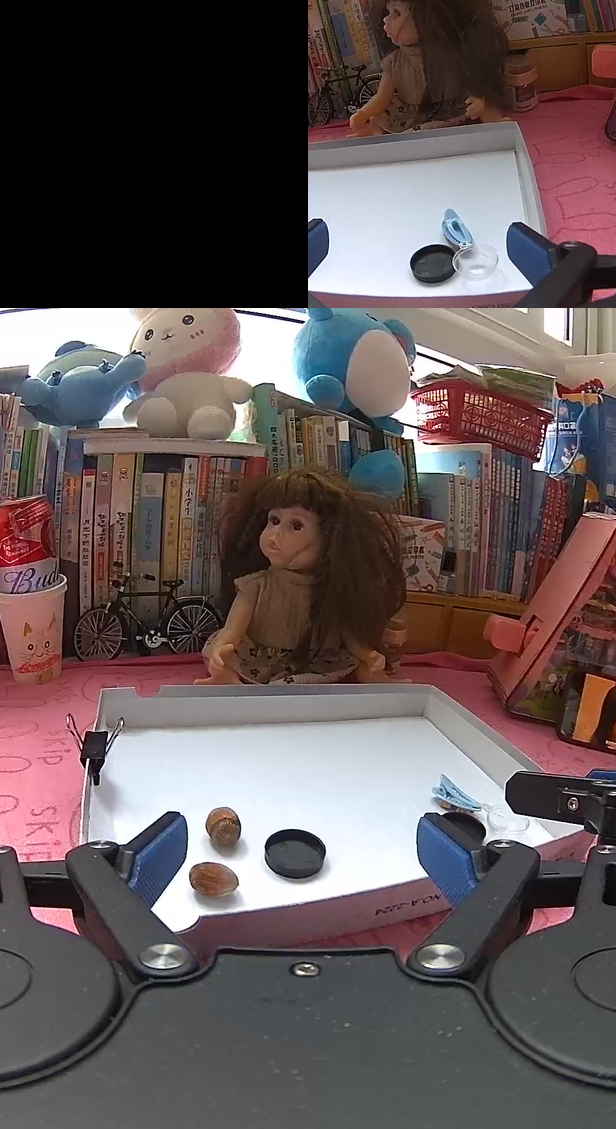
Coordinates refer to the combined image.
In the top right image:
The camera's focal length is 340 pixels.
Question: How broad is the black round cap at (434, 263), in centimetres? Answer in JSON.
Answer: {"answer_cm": 3.1}

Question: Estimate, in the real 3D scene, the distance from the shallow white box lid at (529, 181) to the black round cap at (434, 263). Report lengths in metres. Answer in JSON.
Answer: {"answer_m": 0.100}

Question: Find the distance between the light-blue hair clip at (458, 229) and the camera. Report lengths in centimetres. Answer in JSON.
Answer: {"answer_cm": 25.8}

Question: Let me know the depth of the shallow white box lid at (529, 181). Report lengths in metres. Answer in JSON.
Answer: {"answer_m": 0.262}

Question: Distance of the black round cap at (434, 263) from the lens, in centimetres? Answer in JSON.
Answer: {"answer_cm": 23.3}

